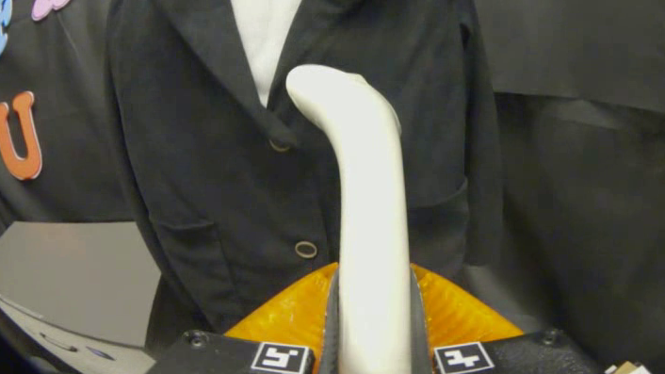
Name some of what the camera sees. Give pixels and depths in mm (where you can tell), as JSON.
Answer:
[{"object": "booth wall", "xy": [618, 18], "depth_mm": 224}, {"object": "flat board", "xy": [71, 279]}, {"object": "steamer", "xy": [370, 216], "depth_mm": 122}, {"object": "button", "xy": [277, 146], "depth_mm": 262}, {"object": "jacket", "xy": [213, 131], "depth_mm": 254}]

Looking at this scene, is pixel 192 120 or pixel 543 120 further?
pixel 543 120

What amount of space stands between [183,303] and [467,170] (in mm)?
439

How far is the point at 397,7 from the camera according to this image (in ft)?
0.76

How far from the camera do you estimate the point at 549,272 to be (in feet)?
1.93

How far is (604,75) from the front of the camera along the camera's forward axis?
0.30 meters

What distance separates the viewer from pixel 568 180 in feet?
1.50

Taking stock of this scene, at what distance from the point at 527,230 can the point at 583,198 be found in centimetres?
20.5

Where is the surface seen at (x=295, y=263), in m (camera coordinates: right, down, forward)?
(-0.041, 0.092, 0.308)

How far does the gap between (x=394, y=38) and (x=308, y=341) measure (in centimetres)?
27.3

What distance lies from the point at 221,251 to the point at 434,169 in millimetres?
240

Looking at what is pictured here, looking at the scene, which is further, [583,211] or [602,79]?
[583,211]

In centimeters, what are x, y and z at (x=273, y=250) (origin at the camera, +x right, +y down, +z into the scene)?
(-6.1, 7.5, 30.2)

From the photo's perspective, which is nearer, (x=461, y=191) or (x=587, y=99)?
(x=461, y=191)

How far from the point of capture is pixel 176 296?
0.36 meters

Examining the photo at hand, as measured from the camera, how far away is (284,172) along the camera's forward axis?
278mm

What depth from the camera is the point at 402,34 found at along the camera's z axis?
0.798ft

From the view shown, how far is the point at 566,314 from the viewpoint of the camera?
22.01 inches
